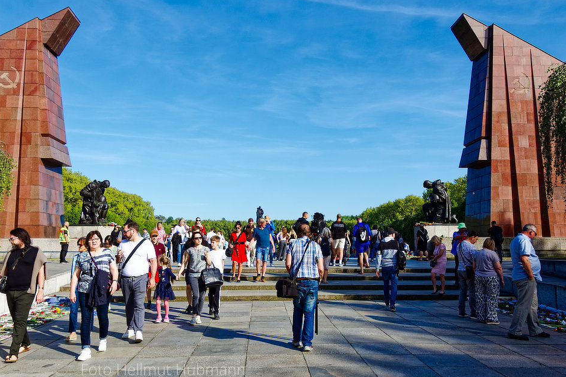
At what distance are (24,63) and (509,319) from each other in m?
22.6

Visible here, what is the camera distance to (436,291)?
39.4 ft

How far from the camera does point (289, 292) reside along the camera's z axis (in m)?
6.12

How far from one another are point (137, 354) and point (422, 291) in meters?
8.67

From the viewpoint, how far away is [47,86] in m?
21.4

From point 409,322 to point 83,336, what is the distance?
5.64 metres

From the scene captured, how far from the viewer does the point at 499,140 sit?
21.4 meters

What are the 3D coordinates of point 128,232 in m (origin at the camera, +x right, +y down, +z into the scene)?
(-2.40, 0.68, 6.74)

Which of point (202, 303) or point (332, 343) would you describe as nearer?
point (332, 343)

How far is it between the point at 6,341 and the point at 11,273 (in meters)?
1.88

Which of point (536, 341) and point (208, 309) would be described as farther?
point (208, 309)

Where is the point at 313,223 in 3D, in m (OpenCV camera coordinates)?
(1.02, 1.19, 14.76)

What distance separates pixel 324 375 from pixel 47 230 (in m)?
19.7

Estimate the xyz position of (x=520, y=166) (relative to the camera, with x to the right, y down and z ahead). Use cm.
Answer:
(1151, -108, 2118)

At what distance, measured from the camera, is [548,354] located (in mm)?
5912

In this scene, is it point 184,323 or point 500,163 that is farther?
point 500,163

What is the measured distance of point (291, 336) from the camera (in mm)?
7020

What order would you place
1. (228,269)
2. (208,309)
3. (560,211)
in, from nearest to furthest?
(208,309) < (228,269) < (560,211)

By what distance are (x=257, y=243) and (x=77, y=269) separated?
7.23 metres

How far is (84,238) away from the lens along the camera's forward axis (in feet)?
22.9

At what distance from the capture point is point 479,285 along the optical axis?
330 inches

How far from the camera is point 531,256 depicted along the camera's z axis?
22.5 feet

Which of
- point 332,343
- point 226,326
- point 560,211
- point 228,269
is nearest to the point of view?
point 332,343
